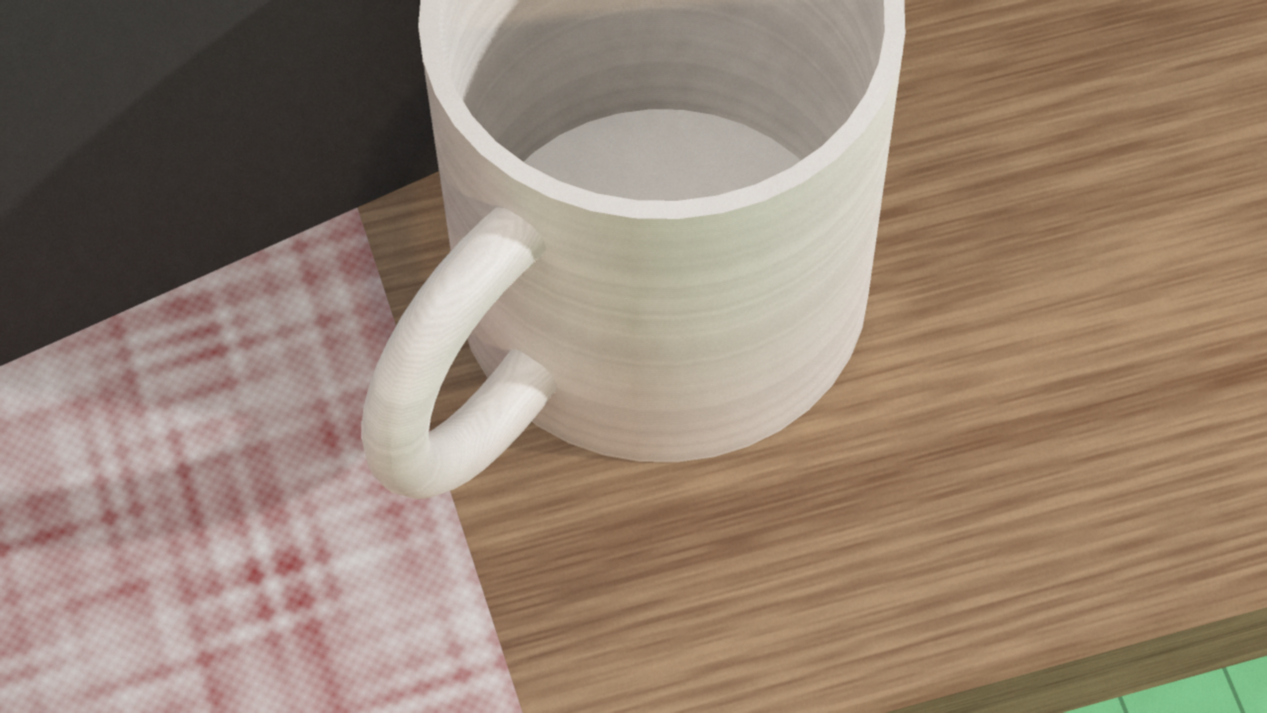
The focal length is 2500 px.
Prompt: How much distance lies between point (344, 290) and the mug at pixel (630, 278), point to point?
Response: 3.4 in

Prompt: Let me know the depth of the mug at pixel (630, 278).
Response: 14.6 in

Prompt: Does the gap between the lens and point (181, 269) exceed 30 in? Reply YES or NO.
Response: NO

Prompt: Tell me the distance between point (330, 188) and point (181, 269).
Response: 1.2 in

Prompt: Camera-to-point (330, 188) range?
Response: 17.3 in

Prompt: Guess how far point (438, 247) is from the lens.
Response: 17.5 in

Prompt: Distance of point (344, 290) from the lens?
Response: 17.3 in

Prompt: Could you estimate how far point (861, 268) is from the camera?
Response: 16.0 in

